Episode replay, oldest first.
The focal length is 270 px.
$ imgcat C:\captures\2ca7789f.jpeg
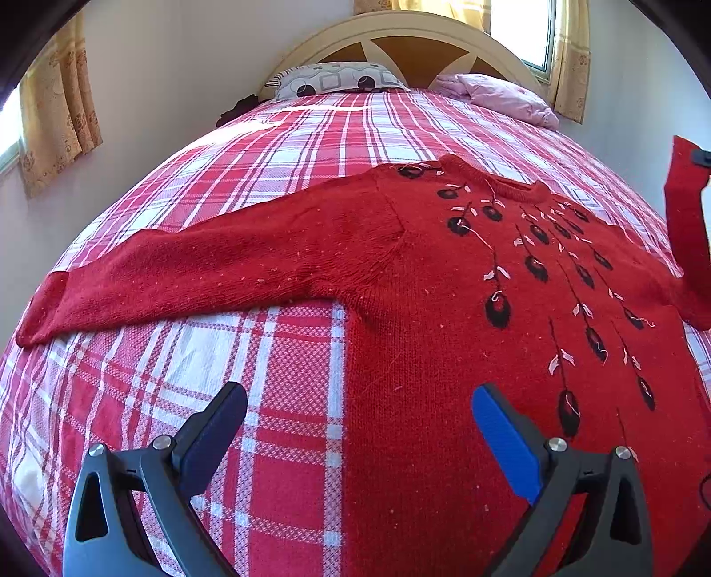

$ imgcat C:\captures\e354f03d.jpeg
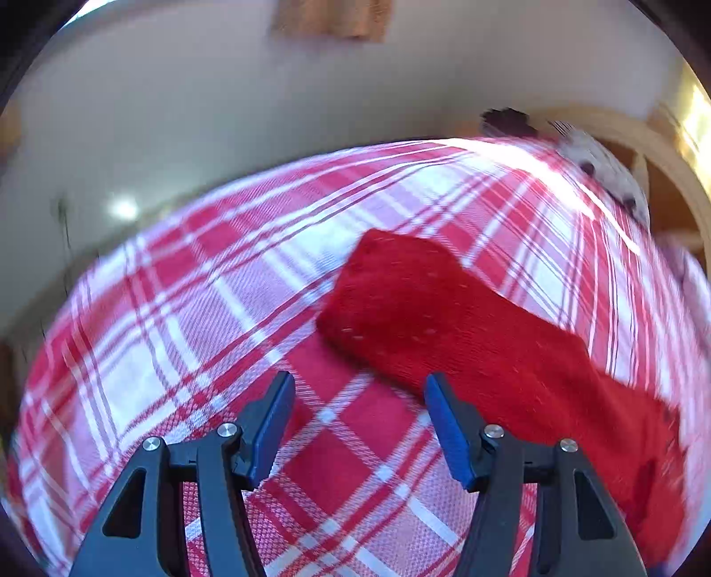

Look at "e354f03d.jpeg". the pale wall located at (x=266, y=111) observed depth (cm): 77.2
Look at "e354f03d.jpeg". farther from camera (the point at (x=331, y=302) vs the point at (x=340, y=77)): point at (x=340, y=77)
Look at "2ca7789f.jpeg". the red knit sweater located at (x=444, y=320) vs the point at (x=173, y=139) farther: point at (x=173, y=139)
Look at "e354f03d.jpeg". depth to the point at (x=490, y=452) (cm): 6.5
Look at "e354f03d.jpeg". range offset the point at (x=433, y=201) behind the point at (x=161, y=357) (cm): 13.4
